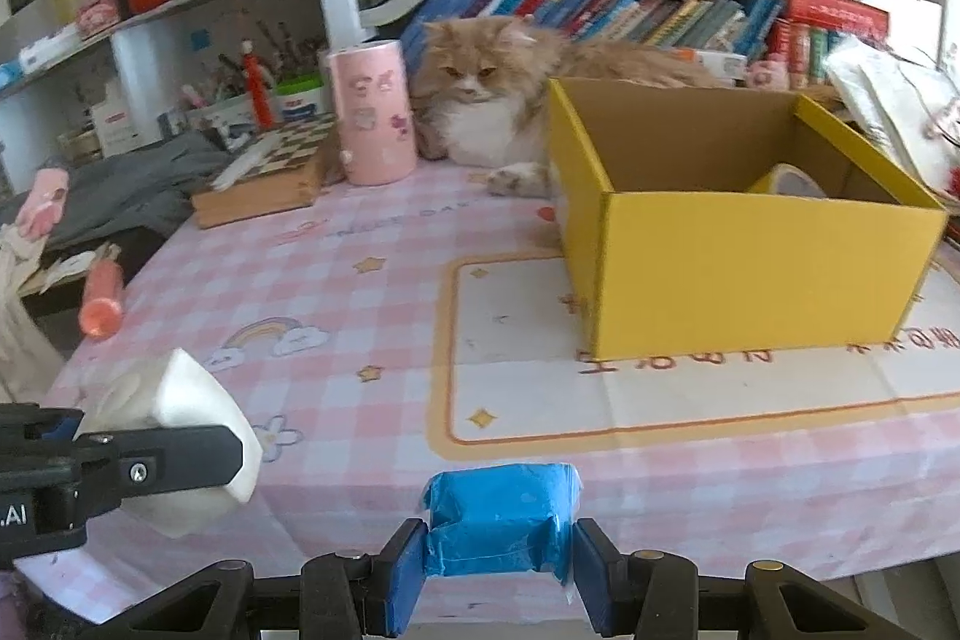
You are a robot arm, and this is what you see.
Question: Please work out how wide the blue packet at pixel (504, 519) is.
Answer: approximately 36 mm

Question: How much distance separates the camera from the blue packet at pixel (504, 519)?
Answer: approximately 131 mm

Question: need distance the chessboard box at pixel (293, 176) to the blue packet at pixel (504, 519)
Answer: approximately 532 mm

Question: How far does the camera sit from the chessboard box at pixel (293, 176)?
Answer: approximately 531 mm

